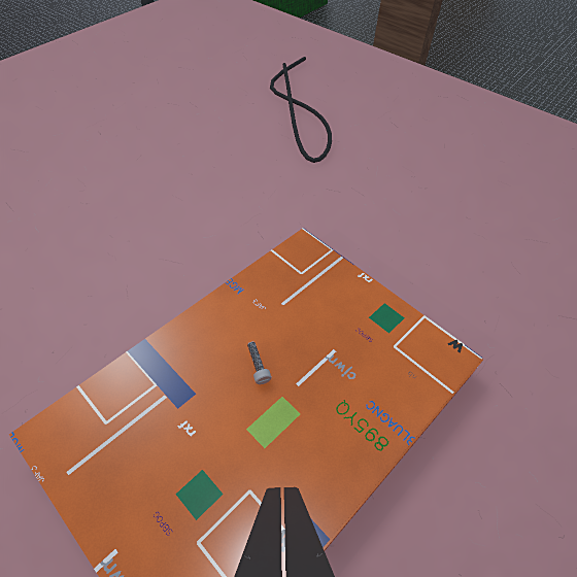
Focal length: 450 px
**can u tell if the book near (x=223, y=437) is left or right of gripper**
left

**From the tips of the fingers, how far forward along the approach axis is the bolt near (x=261, y=372)? Answer in mm. No need to be exact.**
103 mm

**How big is the sideways gap from the hand to the bolt near (x=261, y=372), and which way? Answer in mm. No need to be exact.**
11 mm to the left

**Work out how far the gripper fingertips are from pixel (x=309, y=223). Answer in mm. No need to be exact.**
249 mm

**Alignment to pixel (x=259, y=226), two components please: lateral and vertical. Answer in mm. No need to be exact.**
16 mm to the left / 68 mm up

**In order to align with pixel (x=252, y=448), should the arm translate left or right?**
left

**I'd like the distance from the camera to the book near (x=223, y=437). Answer in mm. No need to be exact.**
239 mm

